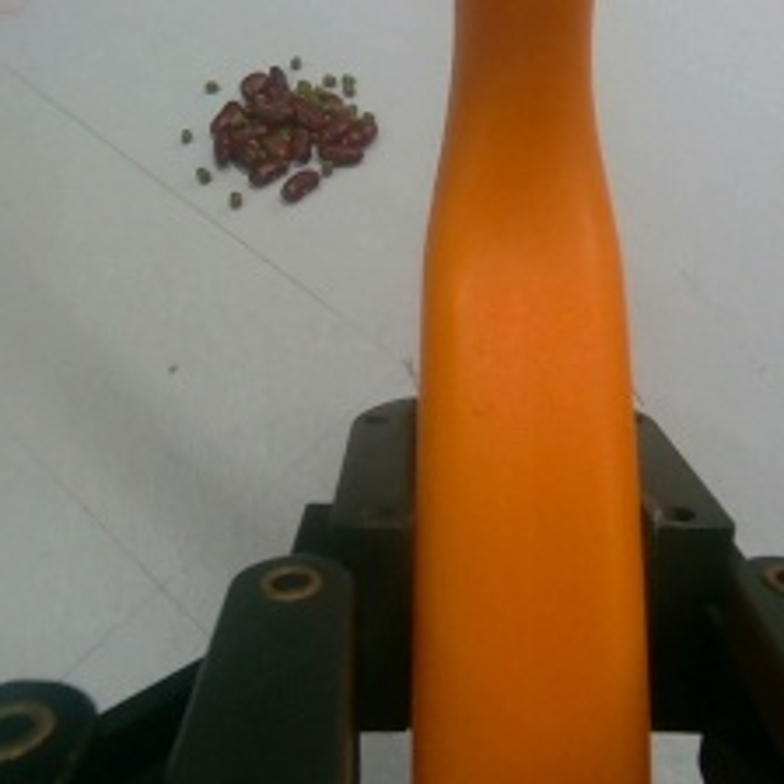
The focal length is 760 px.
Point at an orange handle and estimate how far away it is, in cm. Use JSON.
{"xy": [530, 621], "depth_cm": 7.1}
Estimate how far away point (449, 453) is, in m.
0.077
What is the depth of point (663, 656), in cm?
7.7
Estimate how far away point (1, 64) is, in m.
0.296
